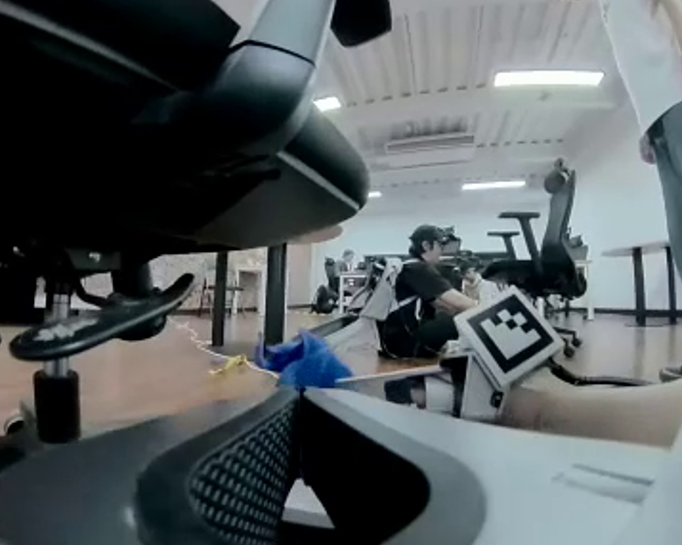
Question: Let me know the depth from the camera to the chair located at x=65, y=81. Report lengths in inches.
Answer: Approx. 3 inches.

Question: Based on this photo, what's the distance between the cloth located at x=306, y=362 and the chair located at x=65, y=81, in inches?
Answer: Approx. 10 inches.

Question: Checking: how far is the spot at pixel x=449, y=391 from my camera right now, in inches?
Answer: Approx. 8 inches.

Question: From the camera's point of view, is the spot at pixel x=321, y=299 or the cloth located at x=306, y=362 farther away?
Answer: The spot at pixel x=321, y=299.

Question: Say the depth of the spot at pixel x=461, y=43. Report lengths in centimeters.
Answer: Approx. 254 centimeters.

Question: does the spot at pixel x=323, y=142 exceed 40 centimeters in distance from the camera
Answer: Nope.

